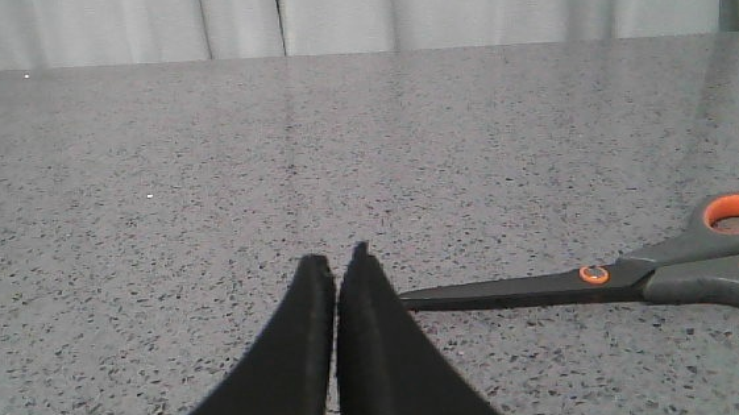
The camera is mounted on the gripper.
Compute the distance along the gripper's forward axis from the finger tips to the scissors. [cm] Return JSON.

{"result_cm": 12.2}

